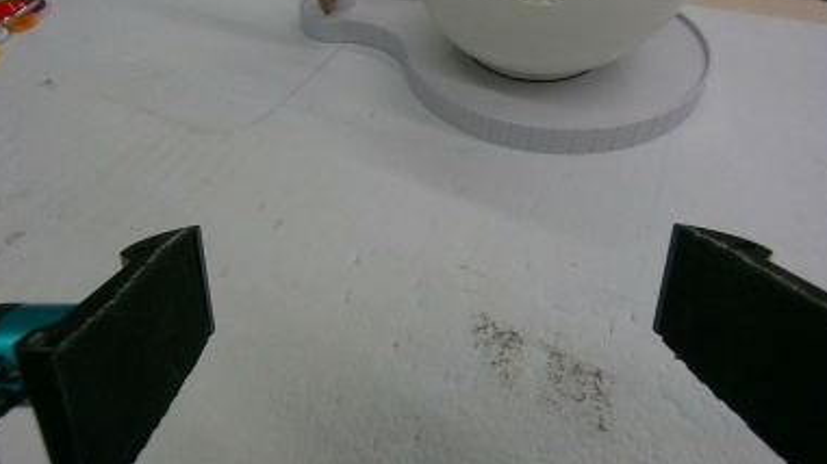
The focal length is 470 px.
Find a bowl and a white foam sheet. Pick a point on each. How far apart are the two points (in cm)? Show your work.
Bowl: pixel (545, 22), depth ≈ 19.8 cm
White foam sheet: pixel (163, 116), depth ≈ 27.8 cm
Difference across the image ≈ 19.9 cm
Depth difference = 27.8 - 19.8 = 8.0 cm
Total distance = √(difference across the image² + depth difference²) = √(19.9² + 8.0²) = 21.4 cm
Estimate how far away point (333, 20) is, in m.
0.310
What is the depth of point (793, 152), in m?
0.221
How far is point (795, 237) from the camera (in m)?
0.191
